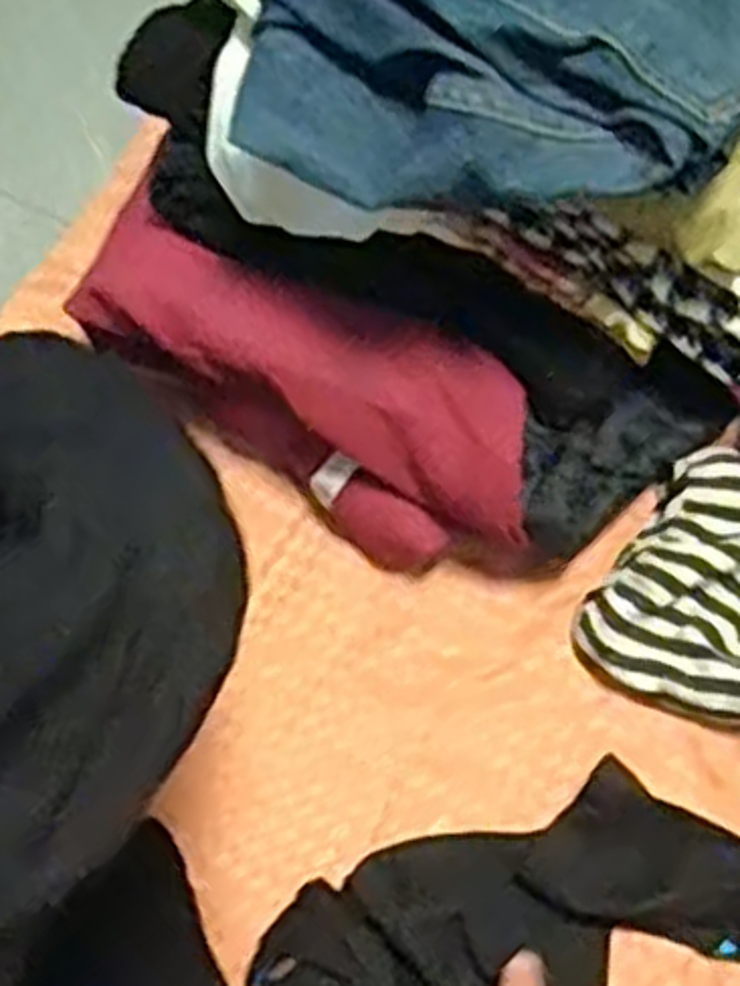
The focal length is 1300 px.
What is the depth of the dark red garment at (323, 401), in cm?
72.5
